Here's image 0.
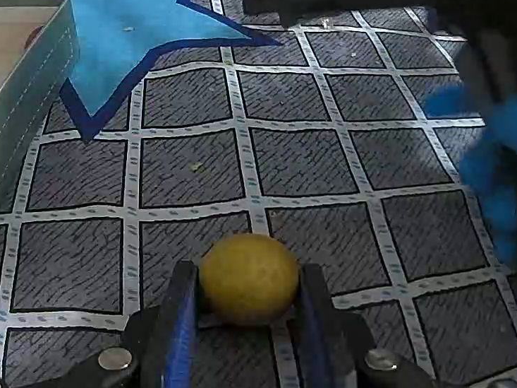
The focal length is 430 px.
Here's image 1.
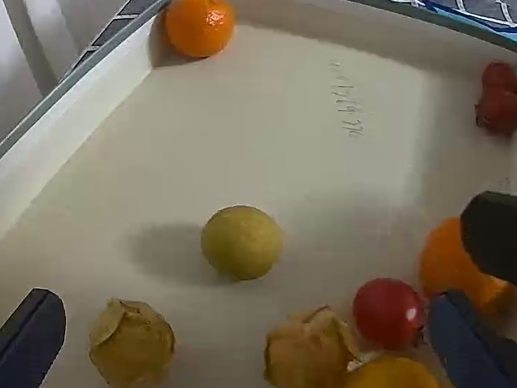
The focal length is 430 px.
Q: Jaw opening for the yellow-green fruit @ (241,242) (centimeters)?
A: 3 cm.
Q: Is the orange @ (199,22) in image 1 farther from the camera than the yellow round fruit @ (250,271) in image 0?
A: Yes.
